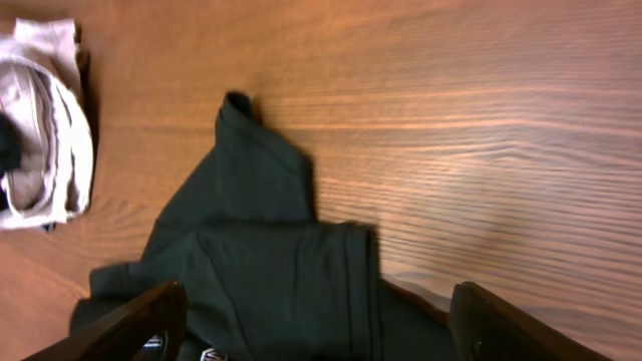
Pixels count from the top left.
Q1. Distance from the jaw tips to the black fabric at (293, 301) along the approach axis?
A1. 11.9 centimeters

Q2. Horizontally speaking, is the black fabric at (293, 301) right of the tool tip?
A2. no

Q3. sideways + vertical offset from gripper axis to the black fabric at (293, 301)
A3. left 2.0 centimeters, then down 12.1 centimeters

